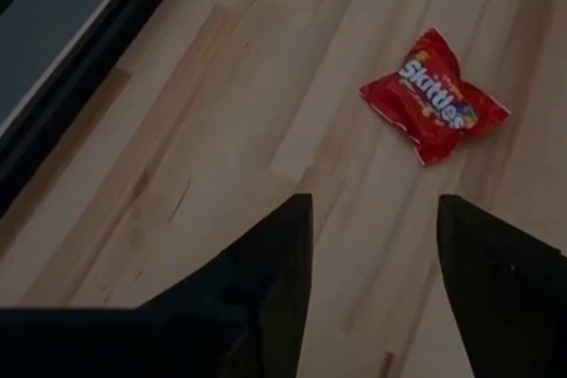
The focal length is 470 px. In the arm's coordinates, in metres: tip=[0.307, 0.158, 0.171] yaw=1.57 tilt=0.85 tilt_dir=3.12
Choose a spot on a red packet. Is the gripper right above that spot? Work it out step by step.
Red packet: pixel (433, 98)
Where the gripper would land: (351, 320)
Gap right in the image: about 0.054 m
Gap up in the image: about 0.132 m
Image right, in the arm's axes = (cos(yaw), sin(yaw)) = (cos(1.57), sin(1.57)) = (0.001, 1.000)
Image up, in the arm's axes = (-sin(yaw), cos(yaw)) = (-1.000, 0.001)
Move = gap right * image right + gap up * image up = 0.054 * (0.001, 1.000) + 0.132 * (-1.000, 0.001) = (-0.132, 0.054) m
Goal = tip + move = (0.307, 0.158) + (-0.132, 0.054) = (0.175, 0.212) m
Distance to move = sqrt((-0.132)^2 + 0.054^2) = 0.143 m
Lined up (within 0.02 m)? 0.143 >= 0.02, so no
